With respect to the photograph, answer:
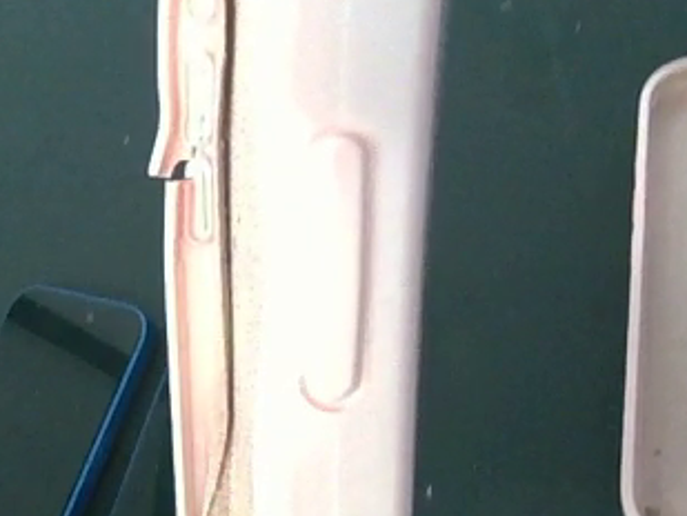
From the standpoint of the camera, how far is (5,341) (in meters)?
0.329

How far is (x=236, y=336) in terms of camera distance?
0.117 m

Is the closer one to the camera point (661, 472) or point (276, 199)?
point (276, 199)

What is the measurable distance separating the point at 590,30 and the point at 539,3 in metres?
0.024

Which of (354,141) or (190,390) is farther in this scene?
(190,390)

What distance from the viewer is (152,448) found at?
280 millimetres

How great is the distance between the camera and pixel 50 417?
0.991ft

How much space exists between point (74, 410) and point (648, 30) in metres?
0.233

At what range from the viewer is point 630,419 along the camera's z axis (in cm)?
23.1

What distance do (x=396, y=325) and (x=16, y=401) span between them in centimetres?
28.5

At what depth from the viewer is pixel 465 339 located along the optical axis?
0.873 ft

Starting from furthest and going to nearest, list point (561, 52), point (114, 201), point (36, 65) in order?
1. point (36, 65)
2. point (114, 201)
3. point (561, 52)

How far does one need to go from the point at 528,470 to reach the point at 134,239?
18.0cm

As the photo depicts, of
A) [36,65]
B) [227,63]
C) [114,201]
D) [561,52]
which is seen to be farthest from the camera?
[36,65]

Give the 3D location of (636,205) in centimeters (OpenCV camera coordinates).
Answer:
(8.7, -1.5, 26.2)

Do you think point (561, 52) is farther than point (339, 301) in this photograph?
Yes

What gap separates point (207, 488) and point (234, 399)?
1.7cm

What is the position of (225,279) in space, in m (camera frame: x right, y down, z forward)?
(-0.015, 0.003, 0.115)

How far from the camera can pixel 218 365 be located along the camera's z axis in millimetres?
119

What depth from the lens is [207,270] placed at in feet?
0.382

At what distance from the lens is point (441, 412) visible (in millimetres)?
257

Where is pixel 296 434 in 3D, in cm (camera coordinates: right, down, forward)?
(-0.3, 1.2, 5.9)

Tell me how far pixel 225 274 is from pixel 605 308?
168 millimetres
